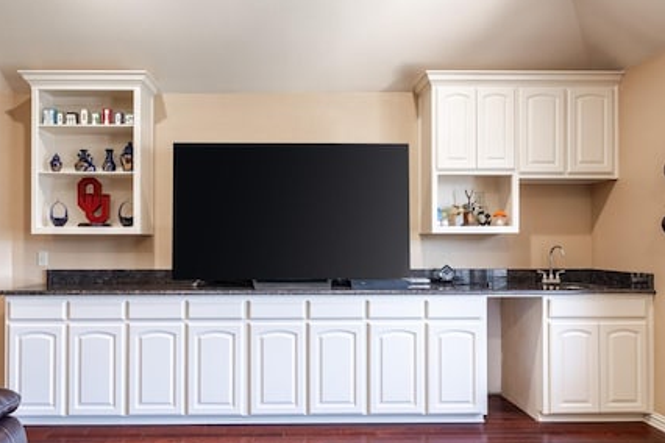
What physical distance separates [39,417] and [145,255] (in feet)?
4.58

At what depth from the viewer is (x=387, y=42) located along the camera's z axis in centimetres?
366

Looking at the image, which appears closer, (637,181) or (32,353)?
(32,353)

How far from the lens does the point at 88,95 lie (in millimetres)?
3682

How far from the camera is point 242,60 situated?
3.67 meters

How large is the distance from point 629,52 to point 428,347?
8.32ft

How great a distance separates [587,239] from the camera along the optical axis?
4102 millimetres

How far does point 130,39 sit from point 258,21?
0.97 meters

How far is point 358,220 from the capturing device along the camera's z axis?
357 cm

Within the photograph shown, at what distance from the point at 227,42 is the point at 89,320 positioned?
7.35 feet

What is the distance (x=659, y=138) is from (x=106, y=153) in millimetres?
4015

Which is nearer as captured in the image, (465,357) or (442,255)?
(465,357)

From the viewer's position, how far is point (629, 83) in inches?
147

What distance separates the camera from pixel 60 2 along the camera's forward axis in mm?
3205

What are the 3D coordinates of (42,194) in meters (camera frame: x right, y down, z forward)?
(-2.26, -0.21, 3.49)

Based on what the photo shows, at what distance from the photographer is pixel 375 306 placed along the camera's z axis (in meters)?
3.26

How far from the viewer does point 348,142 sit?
3.96 meters

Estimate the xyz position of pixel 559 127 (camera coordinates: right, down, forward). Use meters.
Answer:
(1.70, -0.70, 3.77)

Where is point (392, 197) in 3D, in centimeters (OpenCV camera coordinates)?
(44, -17, 361)

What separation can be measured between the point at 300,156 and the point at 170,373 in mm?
1814
